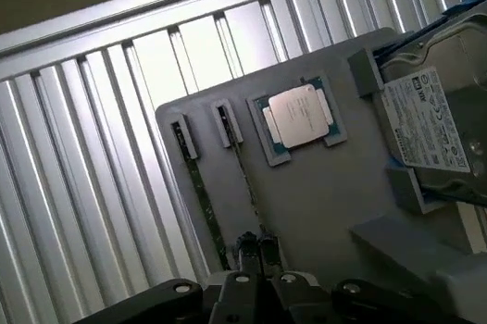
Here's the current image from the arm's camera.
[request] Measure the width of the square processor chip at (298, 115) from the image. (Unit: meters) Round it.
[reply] Around 0.04 m.
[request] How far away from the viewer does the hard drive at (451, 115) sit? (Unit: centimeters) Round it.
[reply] Around 20 cm.
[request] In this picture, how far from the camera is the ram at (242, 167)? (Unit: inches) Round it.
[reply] Around 11 in.
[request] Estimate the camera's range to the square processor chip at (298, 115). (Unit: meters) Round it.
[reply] Around 0.28 m.
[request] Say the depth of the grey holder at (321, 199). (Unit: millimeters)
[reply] Around 292 mm.
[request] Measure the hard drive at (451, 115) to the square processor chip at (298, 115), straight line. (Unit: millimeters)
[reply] Around 108 mm.
